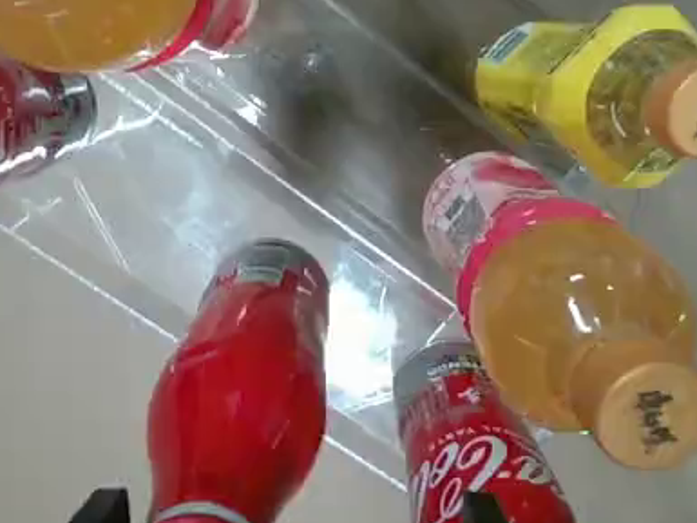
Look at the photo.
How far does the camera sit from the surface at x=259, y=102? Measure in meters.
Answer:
Roughly 0.431 meters.
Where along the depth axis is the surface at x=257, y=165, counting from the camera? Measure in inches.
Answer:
Approximately 16.4 inches.
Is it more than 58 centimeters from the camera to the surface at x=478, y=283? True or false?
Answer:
false
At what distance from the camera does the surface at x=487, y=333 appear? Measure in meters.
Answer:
I'd say 0.219 meters.
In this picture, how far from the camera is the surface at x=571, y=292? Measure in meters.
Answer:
0.207 meters.
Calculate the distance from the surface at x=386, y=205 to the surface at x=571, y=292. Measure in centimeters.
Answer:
Around 25.0 centimeters.
